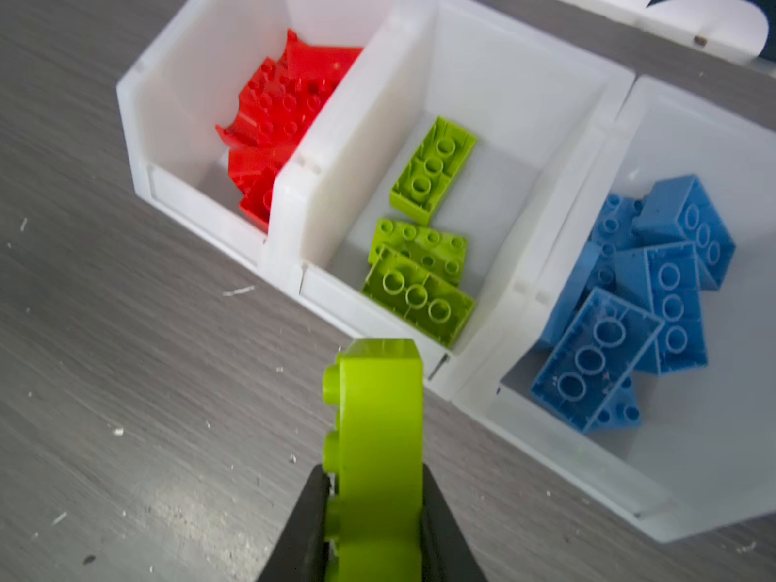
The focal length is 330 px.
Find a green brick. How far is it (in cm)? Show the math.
Location: (435, 249)
Endpoints: (373, 239), (464, 262)
Span in pixels = sqrt((464 - 373)**2 + (262 - 239)**2) = 94 px
Real span ~ 6.3 cm
Distance from the camera = focal length * real span / span in pixels = 330 * 6.3 / 94 = 22.1 cm
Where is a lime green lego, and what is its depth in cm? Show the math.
Location: (374, 384)
Endpoints: (323, 460), (422, 460)
Span in pixels = 422 - 323 = 99 px
Real span ~ 2.4 cm
Distance from the camera = focal length * real span / span in pixels = 330 * 2.4 / 99 = 8.0 cm
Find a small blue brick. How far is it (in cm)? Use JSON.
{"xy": [610, 334], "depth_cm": 16.6}
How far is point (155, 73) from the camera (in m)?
0.189
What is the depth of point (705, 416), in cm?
16.6
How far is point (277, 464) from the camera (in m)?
0.210
